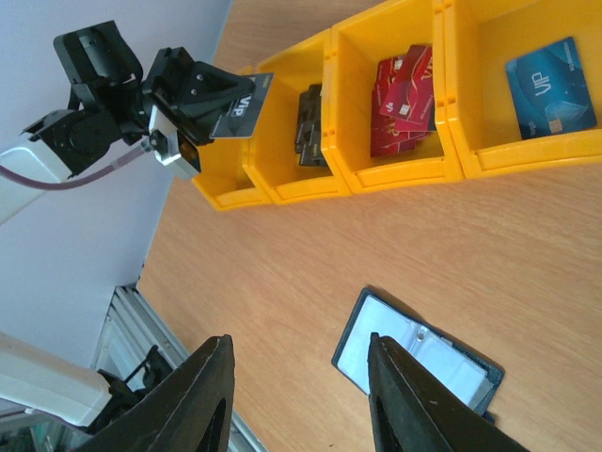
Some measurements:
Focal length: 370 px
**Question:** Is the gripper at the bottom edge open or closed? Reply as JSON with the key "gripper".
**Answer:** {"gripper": "open"}

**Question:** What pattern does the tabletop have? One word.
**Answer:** Woodgrain

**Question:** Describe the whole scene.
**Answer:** A robot workspace is seen from above, with a row of yellow bins on a wooden table holding dark, red and blue cards. Another robot arm at the upper left holds a dark card near the bins. A pale, dark-rimmed tray lies on the table in front of the black gripper fingers at the bottom.

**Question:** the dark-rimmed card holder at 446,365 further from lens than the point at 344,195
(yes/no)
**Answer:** No.

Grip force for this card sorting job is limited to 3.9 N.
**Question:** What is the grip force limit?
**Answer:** The grip force limit is 3.9 N.

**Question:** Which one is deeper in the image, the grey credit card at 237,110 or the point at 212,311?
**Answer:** The point at 212,311.

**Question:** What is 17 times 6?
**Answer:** It is 102.

